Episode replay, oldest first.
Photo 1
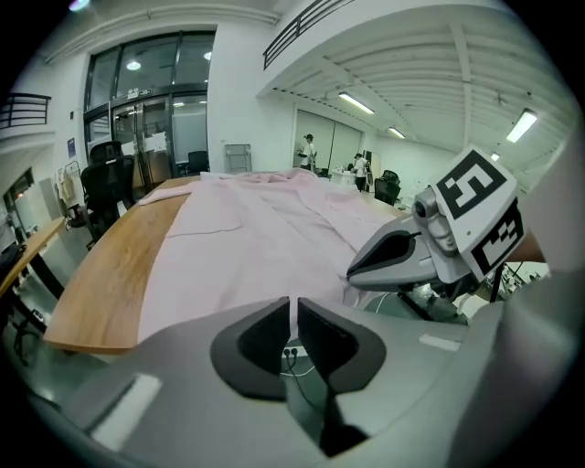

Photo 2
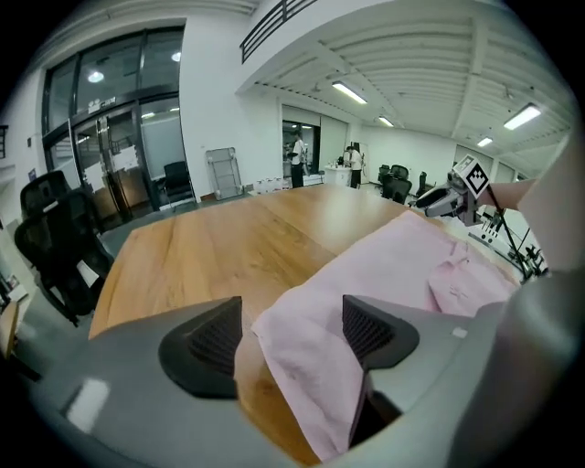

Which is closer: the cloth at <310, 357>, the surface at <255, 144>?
The cloth at <310, 357>.
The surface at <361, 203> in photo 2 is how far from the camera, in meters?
0.5m.
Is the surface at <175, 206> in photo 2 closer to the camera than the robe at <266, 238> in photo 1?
No.
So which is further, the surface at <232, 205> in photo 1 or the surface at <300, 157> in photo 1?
The surface at <300, 157> in photo 1.
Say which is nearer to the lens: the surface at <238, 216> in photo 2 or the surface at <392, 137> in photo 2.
The surface at <238, 216> in photo 2.
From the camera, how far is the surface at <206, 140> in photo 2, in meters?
2.3m.
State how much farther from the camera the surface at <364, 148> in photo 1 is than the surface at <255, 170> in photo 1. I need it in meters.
1.5m.
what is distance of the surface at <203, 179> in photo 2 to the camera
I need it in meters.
2.6m.
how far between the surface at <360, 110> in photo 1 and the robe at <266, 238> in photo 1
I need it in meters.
5.3m.
